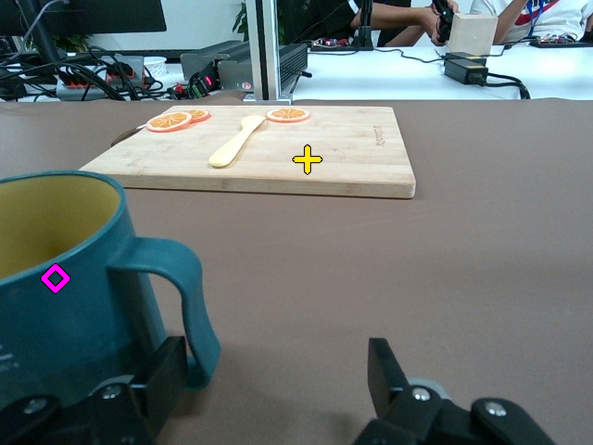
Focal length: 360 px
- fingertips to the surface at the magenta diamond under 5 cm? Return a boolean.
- false
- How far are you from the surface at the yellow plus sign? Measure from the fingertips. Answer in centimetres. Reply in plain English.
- I'd put it at 23.9 cm.
